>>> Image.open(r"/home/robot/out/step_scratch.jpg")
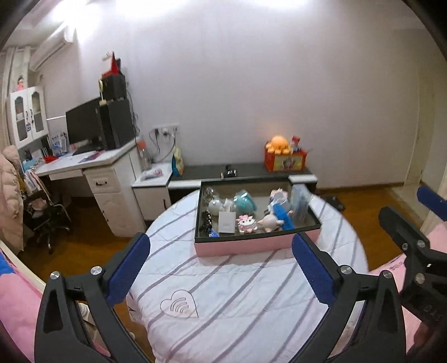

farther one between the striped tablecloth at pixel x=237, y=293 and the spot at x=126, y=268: striped tablecloth at pixel x=237, y=293
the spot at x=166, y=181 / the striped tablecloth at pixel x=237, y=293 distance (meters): 1.083
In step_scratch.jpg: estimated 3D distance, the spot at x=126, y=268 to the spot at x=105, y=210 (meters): 1.380
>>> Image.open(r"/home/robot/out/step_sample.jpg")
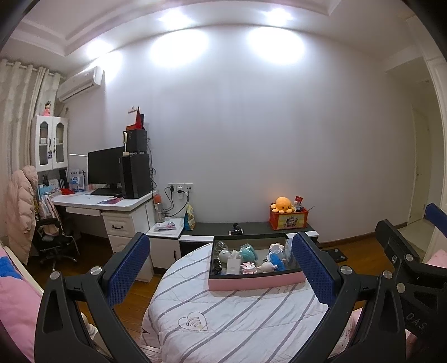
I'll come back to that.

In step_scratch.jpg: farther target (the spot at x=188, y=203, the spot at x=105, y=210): spot at x=105, y=210
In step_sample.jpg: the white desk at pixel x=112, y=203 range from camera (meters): 1.155
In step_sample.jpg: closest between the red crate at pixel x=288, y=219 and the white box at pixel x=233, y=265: white box
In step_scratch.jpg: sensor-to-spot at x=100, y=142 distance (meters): 1.270
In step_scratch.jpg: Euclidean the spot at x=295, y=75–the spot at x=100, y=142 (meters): 1.799
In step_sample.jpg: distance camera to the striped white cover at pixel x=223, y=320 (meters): 0.297
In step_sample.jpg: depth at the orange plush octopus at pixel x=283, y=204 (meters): 1.381
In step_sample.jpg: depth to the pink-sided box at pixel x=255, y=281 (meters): 0.394
